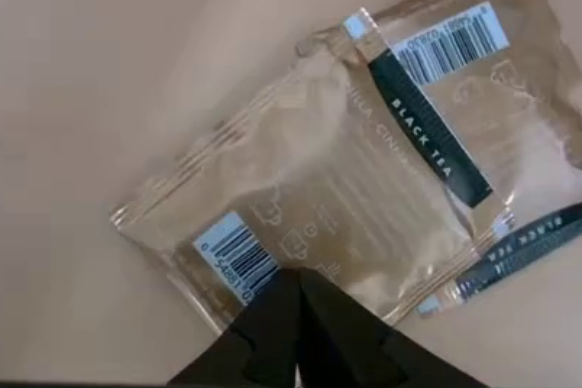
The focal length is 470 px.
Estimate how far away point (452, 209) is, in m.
0.105
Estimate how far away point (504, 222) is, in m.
0.107
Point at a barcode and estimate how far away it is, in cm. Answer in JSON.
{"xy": [465, 38], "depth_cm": 10.4}
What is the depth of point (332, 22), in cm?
10.3
